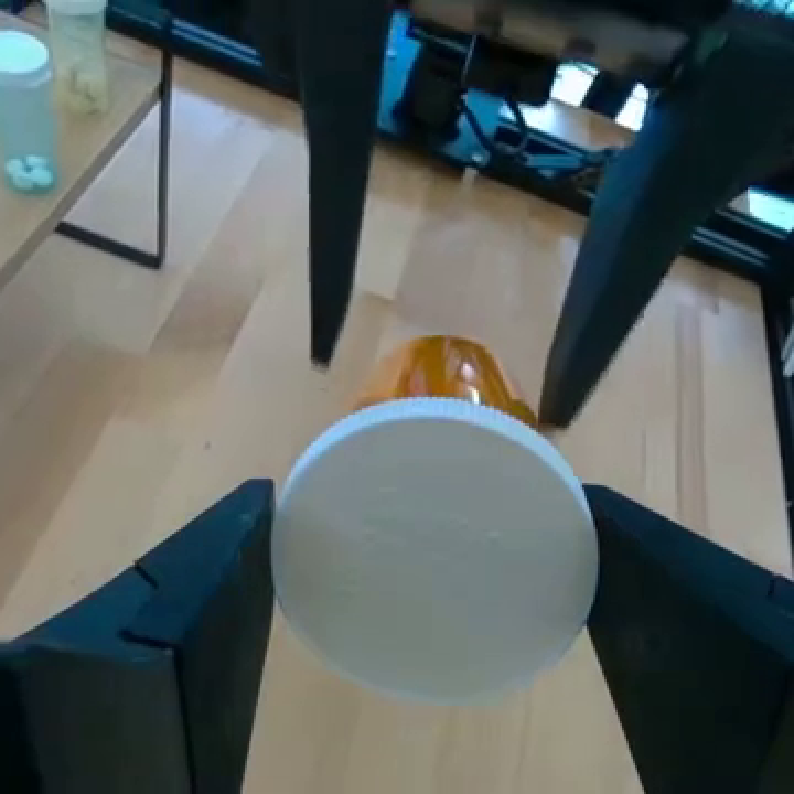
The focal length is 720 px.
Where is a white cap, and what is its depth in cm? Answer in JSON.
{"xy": [433, 519], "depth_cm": 9.7}
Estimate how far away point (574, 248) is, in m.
0.641
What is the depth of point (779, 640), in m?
0.063
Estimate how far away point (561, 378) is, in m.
0.143
